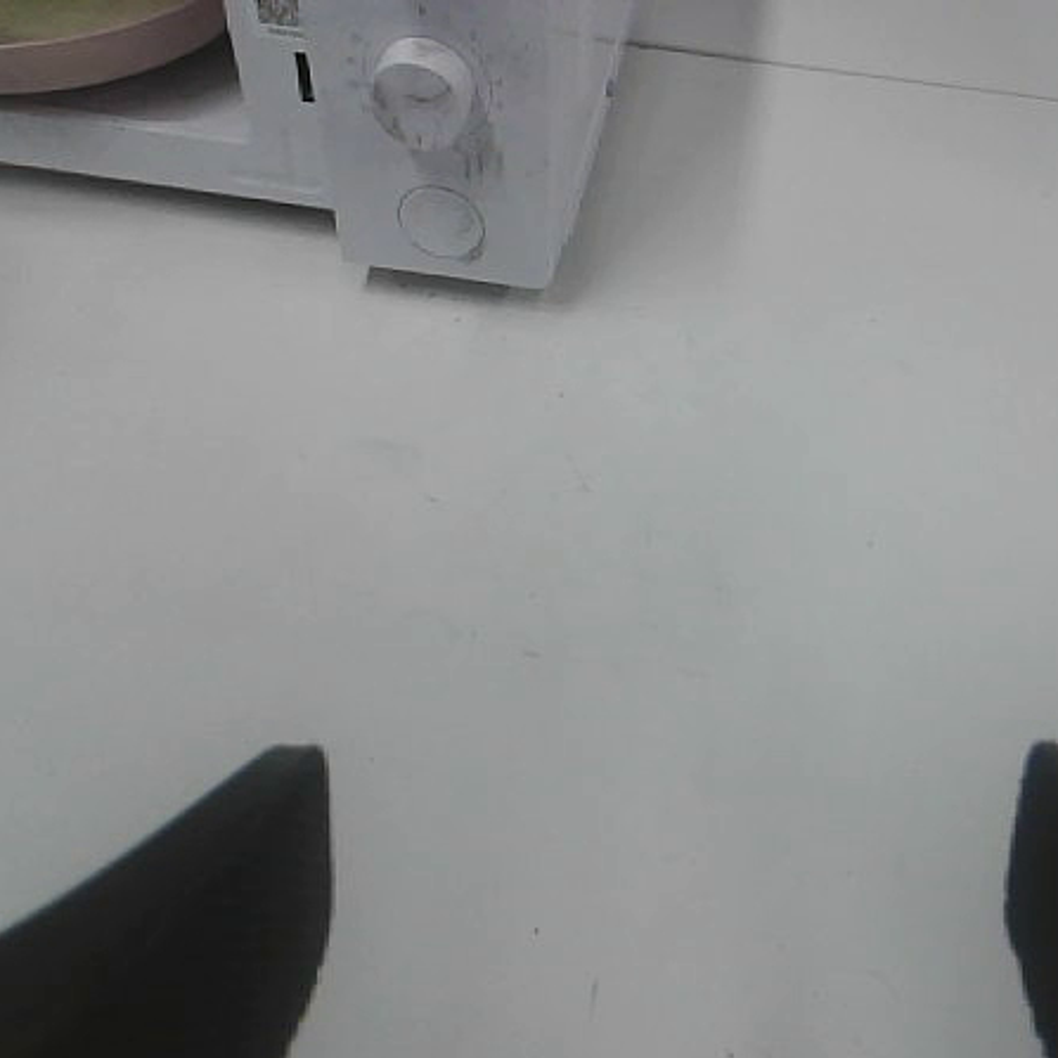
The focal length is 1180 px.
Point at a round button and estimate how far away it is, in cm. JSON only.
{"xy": [443, 223], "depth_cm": 49.6}
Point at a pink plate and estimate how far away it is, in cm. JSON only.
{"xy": [79, 60], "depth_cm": 50.7}
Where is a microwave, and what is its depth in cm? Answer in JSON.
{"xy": [436, 124], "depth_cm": 44.1}
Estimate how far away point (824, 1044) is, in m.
0.34
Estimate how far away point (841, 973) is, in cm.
35.7
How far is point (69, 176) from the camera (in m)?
0.57
